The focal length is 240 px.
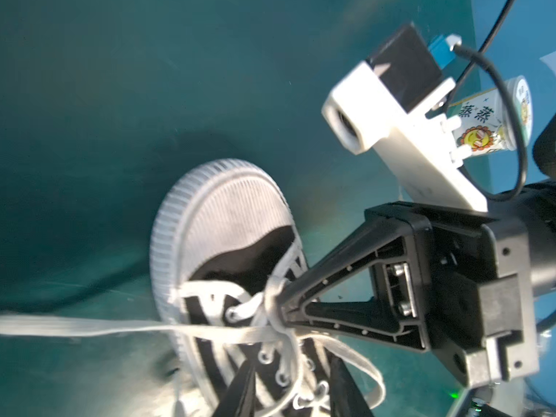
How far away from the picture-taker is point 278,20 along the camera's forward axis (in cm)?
20.6

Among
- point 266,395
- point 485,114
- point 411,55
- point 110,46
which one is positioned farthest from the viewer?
point 485,114

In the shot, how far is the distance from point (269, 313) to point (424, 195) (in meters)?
0.105

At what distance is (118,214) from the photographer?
0.466 ft

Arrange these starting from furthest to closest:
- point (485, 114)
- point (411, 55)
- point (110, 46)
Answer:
point (485, 114)
point (110, 46)
point (411, 55)

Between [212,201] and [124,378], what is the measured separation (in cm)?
10.7

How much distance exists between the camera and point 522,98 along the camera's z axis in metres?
0.295

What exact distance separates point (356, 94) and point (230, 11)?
0.443ft

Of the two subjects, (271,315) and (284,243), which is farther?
(284,243)

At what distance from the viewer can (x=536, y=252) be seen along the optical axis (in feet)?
0.337

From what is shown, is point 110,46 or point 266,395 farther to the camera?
point 110,46

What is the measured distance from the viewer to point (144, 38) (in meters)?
0.155

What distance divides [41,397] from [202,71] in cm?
19.1

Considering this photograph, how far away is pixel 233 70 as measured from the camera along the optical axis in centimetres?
18.3

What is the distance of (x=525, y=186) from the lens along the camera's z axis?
0.126 meters

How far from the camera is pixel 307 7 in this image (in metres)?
0.224

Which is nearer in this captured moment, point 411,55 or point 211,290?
point 411,55

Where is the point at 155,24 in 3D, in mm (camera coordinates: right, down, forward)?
(-73, -103, 159)

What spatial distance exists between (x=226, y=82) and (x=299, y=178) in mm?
86

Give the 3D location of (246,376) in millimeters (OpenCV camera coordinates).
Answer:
(-10, 53, 79)

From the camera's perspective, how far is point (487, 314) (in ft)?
0.279

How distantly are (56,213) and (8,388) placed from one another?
7.9cm

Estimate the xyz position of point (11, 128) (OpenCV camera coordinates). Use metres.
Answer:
(-0.123, -0.035, 0.123)
